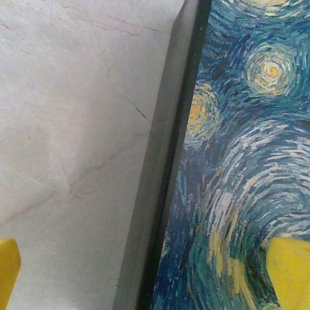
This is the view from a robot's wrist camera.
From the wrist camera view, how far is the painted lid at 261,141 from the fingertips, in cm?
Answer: 6
